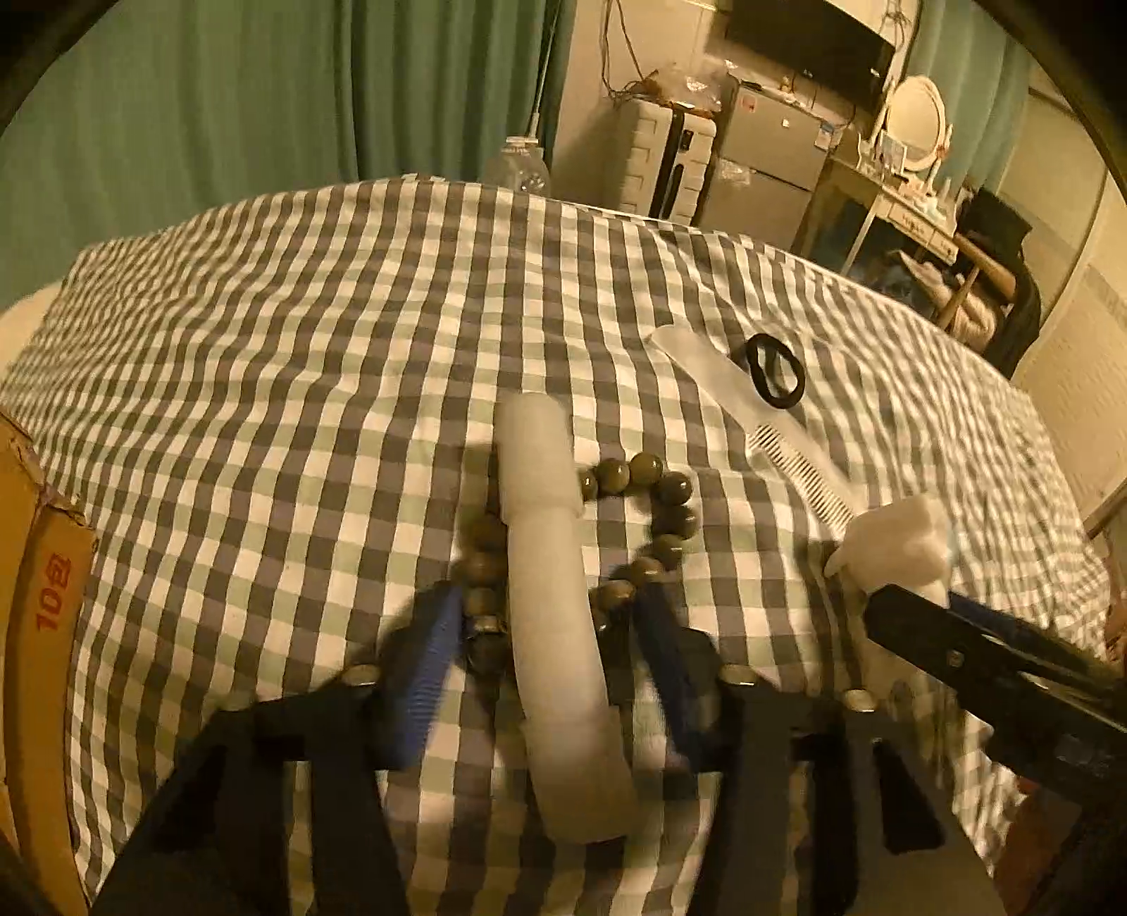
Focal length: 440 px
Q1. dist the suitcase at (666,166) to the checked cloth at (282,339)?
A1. ~138.8 cm

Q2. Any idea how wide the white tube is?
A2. ~2.1 cm

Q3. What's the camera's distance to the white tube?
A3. ~10.7 cm

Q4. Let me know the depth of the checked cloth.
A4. ~16.1 cm

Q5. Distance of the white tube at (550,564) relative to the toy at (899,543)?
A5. ~11.2 cm

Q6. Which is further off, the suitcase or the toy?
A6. the suitcase

